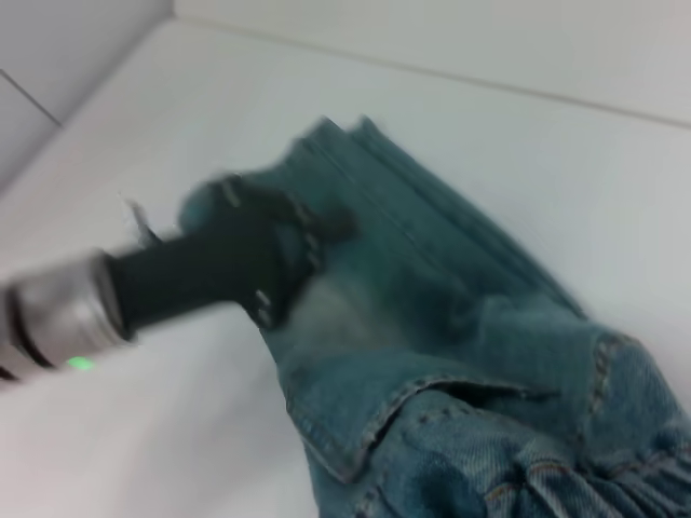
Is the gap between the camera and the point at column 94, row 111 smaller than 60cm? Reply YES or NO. NO.
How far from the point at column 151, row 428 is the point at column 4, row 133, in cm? 49.4cm.
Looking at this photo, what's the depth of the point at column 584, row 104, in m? 0.465m.
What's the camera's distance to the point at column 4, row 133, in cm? 79.5cm.
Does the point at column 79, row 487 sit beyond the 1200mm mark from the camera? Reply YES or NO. NO.
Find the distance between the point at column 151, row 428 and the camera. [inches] 19.3in.
